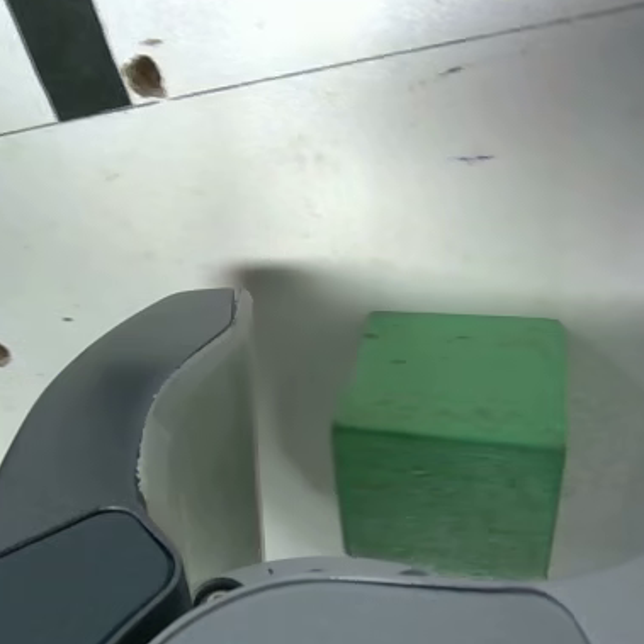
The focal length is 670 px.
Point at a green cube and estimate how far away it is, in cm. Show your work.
Pixel: (449, 418)
Edges: (333, 439), (565, 450)
Apparent span = sqrt((565 - 333)**2 + (450 - 439)**2) = 232 px
True span ~ 3.8 cm
Depth = focal length * true span / apparent span = 670 * 3.8 / 232 = 11.0 cm
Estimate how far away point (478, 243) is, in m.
0.132
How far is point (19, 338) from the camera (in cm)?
19.6
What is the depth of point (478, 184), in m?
0.126
